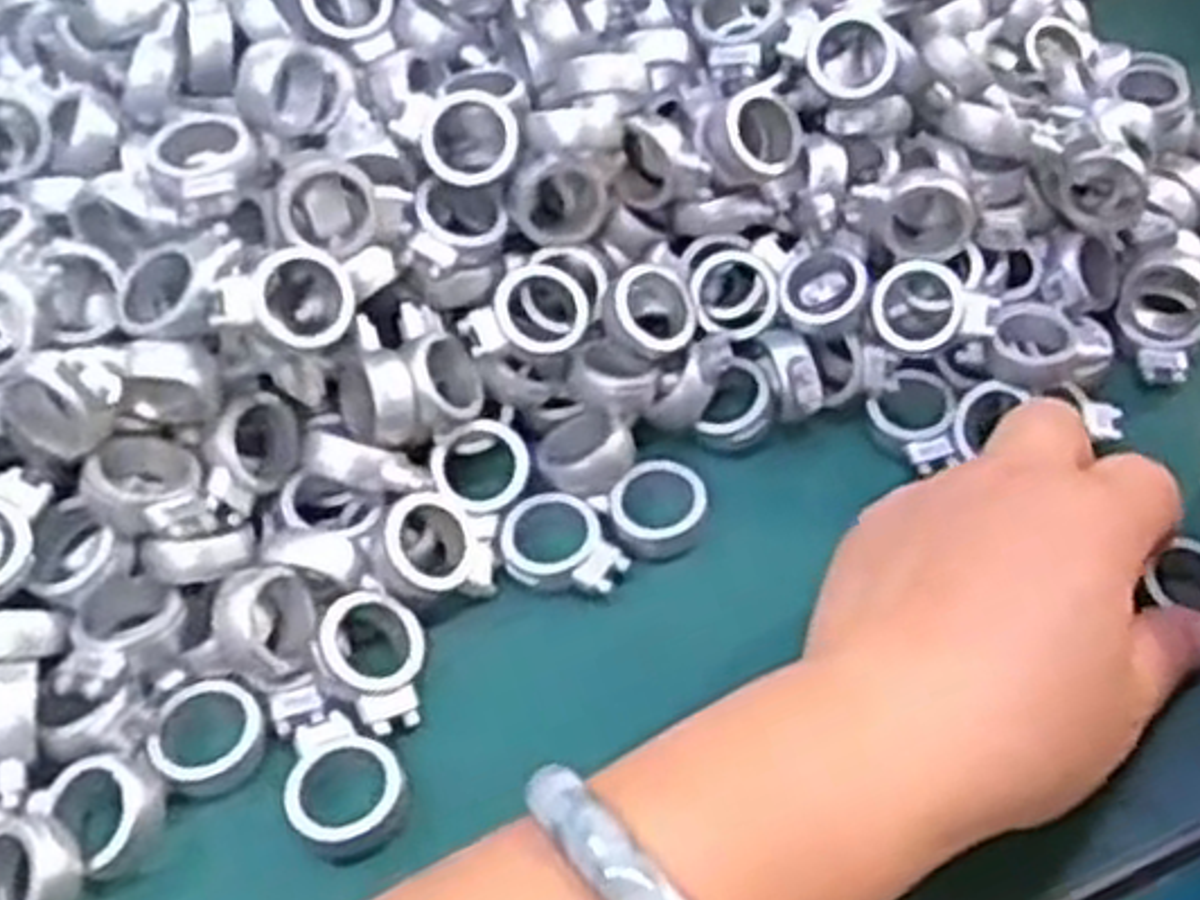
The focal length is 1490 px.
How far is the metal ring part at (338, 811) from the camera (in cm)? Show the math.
Edges: (338, 714), (338, 862)
True size ≈ 3.4 cm
Size in pixels = 862 - 714 = 148 px
Distance from the camera = focal length * true size / size in pixels = 1490 * 3.4 / 148 = 34.2 cm
